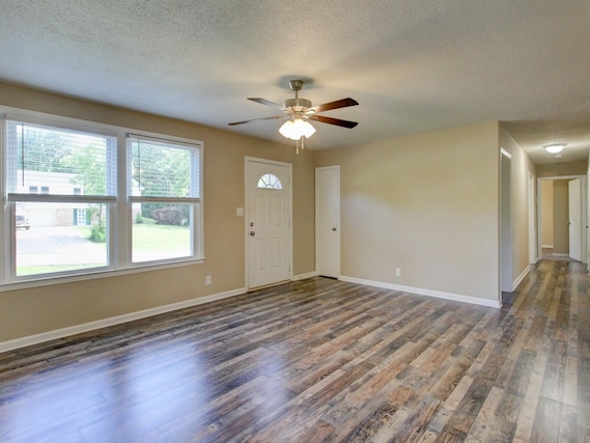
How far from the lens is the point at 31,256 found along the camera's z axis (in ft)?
10.9

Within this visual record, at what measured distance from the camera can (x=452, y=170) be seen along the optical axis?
4.54m

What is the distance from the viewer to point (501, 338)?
318 cm

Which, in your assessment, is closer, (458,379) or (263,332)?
(458,379)

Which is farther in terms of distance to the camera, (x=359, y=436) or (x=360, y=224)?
(x=360, y=224)

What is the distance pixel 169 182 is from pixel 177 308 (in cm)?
167

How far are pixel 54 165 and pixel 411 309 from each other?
4369 mm

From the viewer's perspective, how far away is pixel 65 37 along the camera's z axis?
2.33 metres

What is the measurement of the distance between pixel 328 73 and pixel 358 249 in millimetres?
3522

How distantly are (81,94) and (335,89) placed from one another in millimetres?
2599

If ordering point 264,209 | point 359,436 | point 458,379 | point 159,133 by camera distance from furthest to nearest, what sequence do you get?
1. point 264,209
2. point 159,133
3. point 458,379
4. point 359,436

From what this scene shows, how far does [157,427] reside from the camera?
1988 millimetres

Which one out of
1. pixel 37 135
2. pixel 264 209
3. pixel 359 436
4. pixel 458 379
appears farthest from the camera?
pixel 264 209

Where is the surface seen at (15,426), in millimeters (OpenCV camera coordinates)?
(-1690, 1242, 2045)

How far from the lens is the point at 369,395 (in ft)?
7.42

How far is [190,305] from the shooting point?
14.7ft

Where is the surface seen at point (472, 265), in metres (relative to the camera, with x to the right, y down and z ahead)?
(2.45, 0.60, 4.37)

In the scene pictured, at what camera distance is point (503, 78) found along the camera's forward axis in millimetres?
2850

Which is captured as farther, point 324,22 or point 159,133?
point 159,133

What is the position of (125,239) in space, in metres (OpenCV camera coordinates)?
(-1.99, 0.21, 3.93)

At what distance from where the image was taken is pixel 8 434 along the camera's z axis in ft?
6.49

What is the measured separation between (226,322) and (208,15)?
3.04 m

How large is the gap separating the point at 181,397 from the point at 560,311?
4.46 meters
